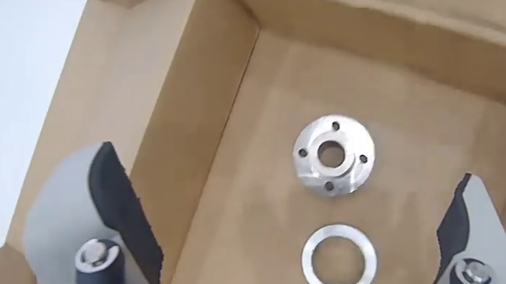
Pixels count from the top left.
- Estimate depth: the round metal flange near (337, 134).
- Depth: 22.1 centimetres.
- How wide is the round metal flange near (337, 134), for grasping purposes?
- Around 5.5 centimetres across.
